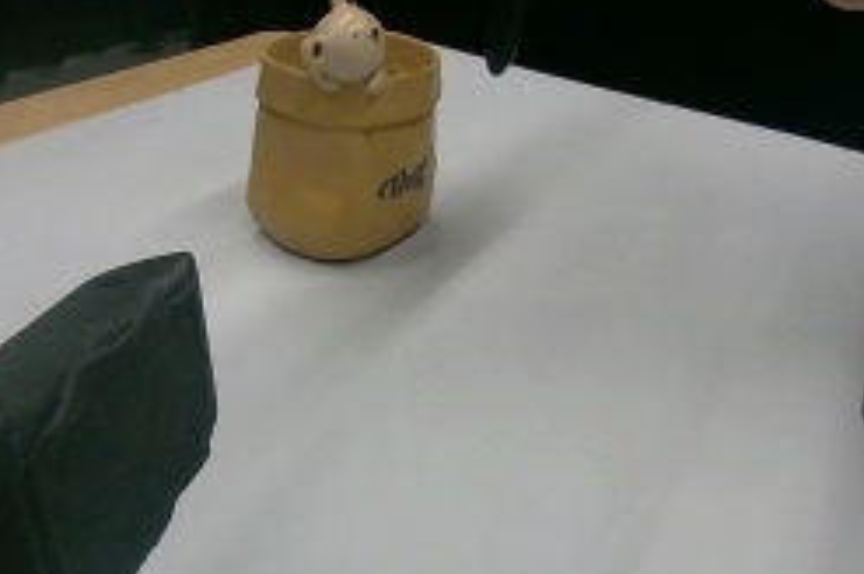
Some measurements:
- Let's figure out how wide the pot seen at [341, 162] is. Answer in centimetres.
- 7.1cm
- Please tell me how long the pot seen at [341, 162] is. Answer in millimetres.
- 101mm
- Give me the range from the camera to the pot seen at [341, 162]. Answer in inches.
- 11.9in
